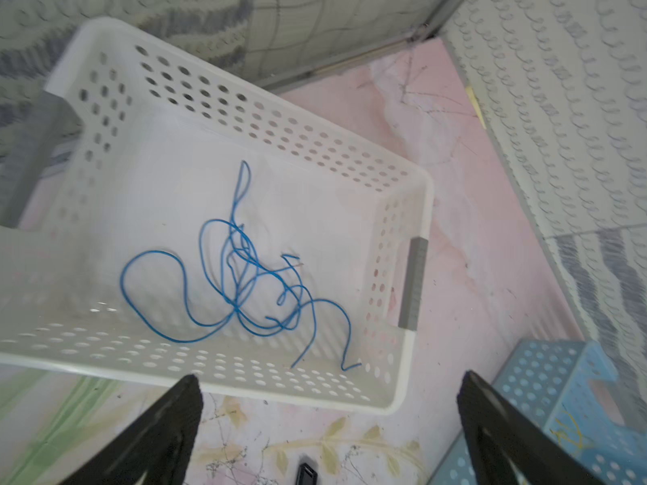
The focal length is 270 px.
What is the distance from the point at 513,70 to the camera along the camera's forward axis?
0.387 m

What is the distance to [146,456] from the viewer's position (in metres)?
0.071

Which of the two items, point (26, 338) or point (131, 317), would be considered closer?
point (26, 338)

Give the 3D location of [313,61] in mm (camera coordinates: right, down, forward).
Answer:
(-13, -237, 375)

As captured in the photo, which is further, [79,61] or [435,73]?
[435,73]

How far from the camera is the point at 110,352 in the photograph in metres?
0.183

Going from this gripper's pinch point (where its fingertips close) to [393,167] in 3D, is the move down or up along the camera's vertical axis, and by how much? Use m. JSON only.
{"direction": "up", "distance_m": 0.117}

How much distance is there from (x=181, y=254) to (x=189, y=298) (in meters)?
0.038

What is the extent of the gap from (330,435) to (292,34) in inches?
15.98

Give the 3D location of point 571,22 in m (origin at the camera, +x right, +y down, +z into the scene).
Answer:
(0.303, -0.252, 0.318)

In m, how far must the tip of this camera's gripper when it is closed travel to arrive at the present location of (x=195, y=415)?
0.046

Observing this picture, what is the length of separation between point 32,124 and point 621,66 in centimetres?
55.1

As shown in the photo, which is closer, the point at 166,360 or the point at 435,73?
the point at 166,360

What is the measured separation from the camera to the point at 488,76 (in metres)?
0.417

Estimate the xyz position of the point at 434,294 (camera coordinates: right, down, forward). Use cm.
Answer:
(14.2, 6.2, 34.8)

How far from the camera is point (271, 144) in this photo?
27.3 centimetres

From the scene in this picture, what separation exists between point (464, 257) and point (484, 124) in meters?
0.225

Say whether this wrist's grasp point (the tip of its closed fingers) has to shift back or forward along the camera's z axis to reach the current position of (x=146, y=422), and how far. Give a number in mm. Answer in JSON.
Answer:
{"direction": "back", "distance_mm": 21}

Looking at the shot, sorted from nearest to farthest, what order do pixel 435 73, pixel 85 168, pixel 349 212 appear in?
pixel 85 168 < pixel 349 212 < pixel 435 73

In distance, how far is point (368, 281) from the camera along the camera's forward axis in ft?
1.003

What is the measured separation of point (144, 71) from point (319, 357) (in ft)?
0.933

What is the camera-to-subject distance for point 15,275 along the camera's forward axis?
0.567 ft

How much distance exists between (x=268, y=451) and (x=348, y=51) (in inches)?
18.66

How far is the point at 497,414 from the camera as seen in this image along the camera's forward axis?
7.5cm

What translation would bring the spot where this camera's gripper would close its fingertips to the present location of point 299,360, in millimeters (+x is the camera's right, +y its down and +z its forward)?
(-26, 59, 173)

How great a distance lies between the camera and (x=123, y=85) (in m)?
0.222

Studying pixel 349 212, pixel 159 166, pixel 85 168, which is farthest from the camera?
pixel 349 212
